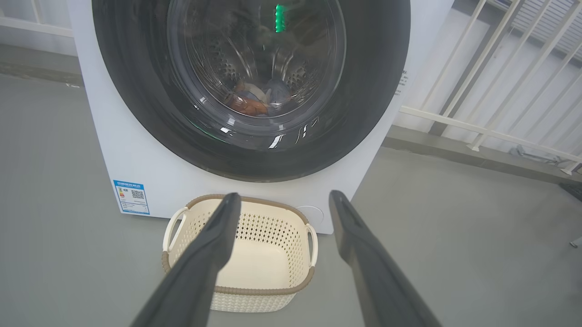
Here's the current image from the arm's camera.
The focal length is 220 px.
Tell me the distance from the viewpoint to the point at column 311, row 158. [centimeters] No need to be exact.
roughly 43 centimeters
The point at column 184, row 96 or the point at column 473, row 176: which one is farther away from the camera?
the point at column 473, row 176
Determine whether the point at column 511, row 38 is located at a distance greater than 50 centimeters from the camera. (Y/N)
Y
